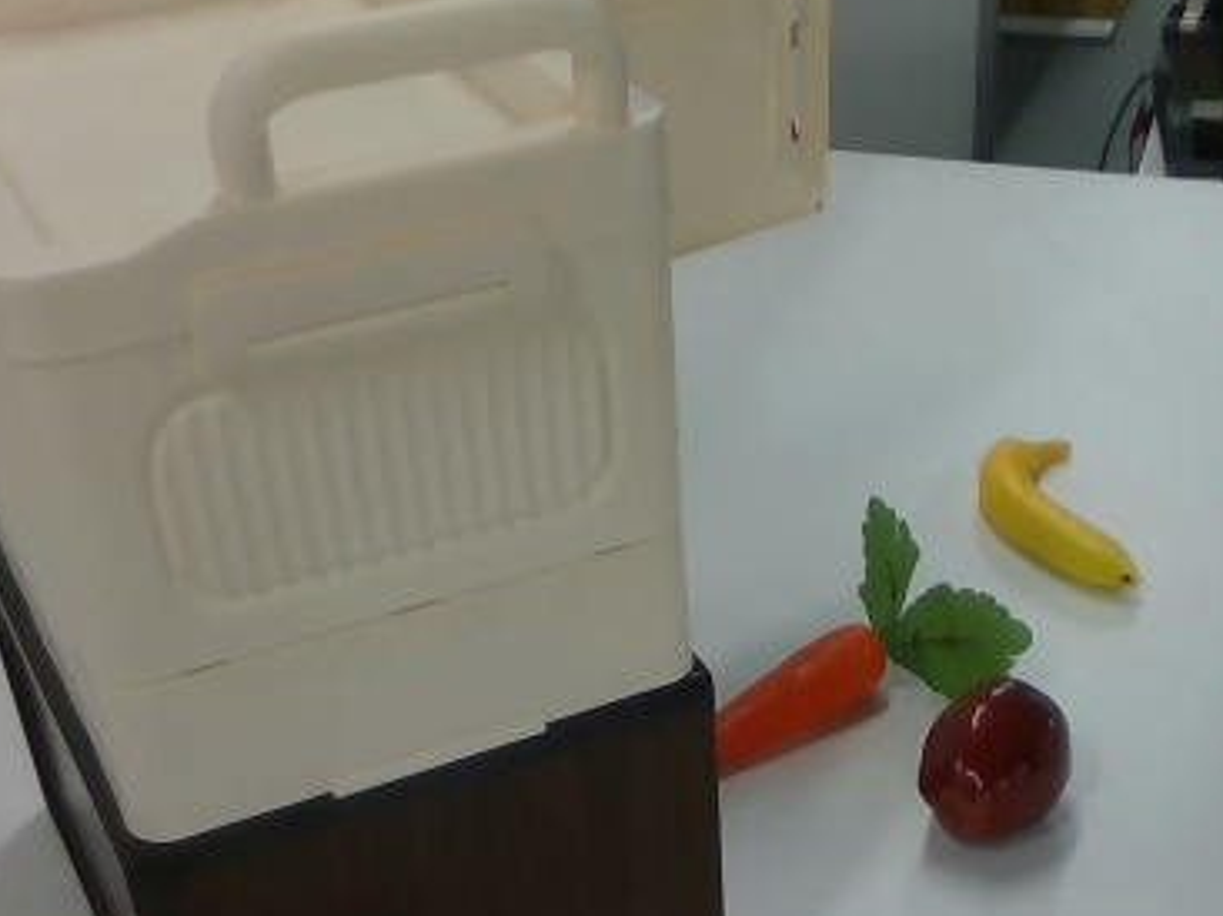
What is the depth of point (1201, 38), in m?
1.031
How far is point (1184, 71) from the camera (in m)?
1.063
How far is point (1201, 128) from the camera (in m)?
1.107
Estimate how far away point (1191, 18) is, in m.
1.034
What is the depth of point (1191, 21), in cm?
103.3
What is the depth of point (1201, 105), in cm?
110.0
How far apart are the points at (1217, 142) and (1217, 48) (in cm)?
7.2
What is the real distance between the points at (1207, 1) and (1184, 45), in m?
0.024
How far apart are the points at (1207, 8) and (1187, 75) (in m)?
0.043
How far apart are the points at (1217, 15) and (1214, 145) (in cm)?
7.9
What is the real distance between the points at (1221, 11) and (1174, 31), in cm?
3.3
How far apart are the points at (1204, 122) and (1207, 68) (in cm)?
5.4
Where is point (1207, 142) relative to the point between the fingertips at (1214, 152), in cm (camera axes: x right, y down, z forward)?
-0.7, -0.1, -1.5
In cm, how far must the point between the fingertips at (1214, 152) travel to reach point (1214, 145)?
1.9
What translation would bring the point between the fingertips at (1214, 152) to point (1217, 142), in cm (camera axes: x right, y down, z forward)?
-0.3, 0.0, -2.0
